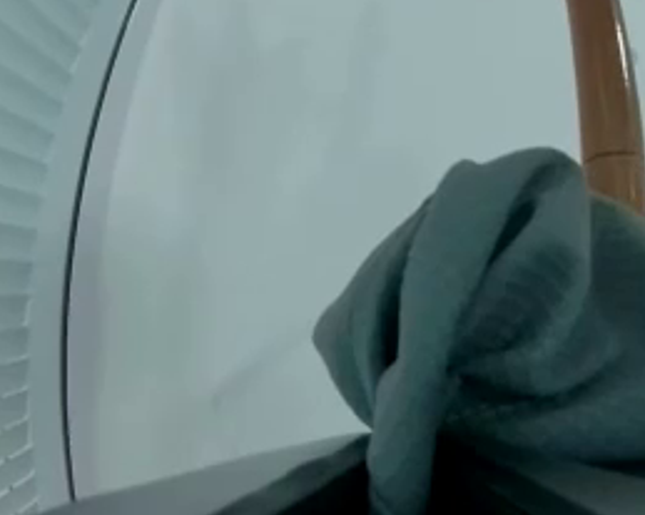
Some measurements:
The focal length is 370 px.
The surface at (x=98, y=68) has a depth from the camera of 24 cm.
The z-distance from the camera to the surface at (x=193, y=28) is 33 cm.
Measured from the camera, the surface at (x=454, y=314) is 8 cm away.
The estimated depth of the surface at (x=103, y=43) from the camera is 24 cm.
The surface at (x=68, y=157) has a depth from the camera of 24 cm.
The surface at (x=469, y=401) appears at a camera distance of 8 cm.
